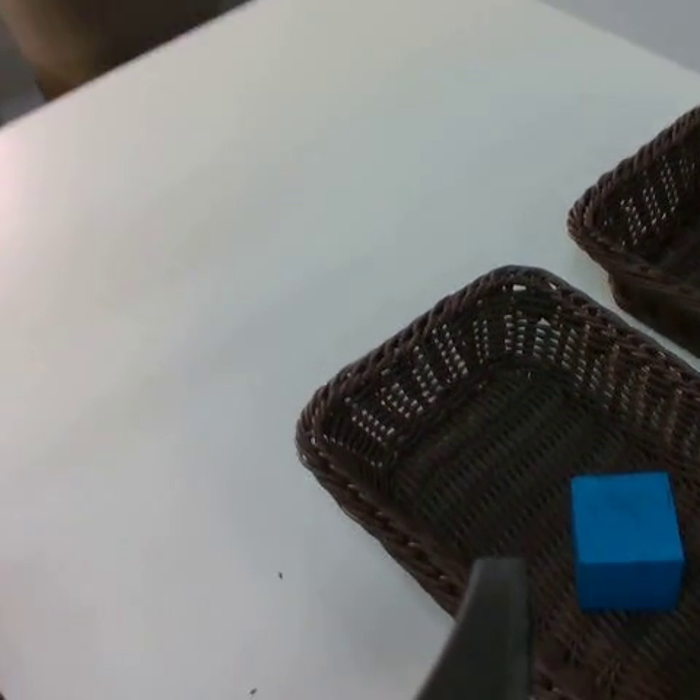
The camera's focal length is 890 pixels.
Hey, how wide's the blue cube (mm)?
51 mm
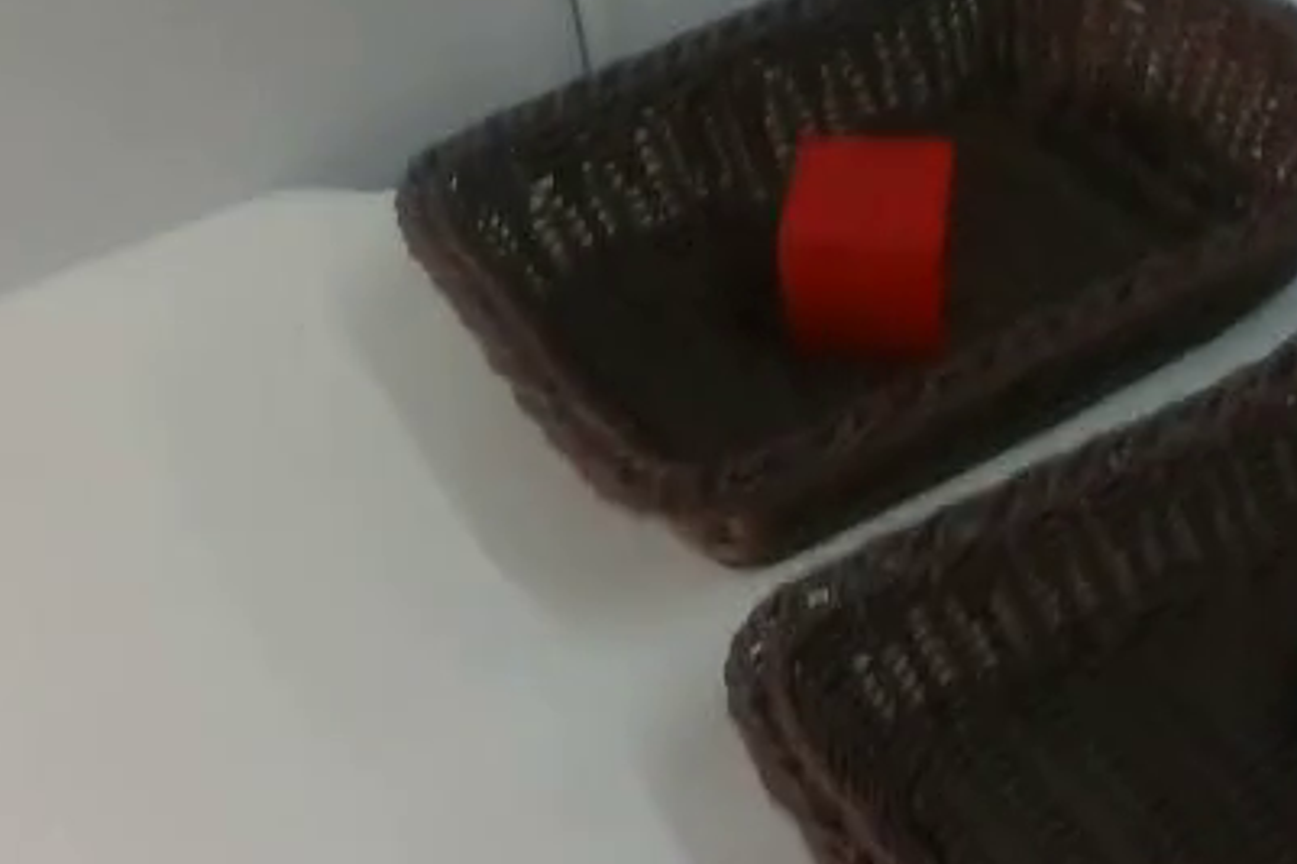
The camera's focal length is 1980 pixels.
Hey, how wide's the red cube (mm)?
51 mm
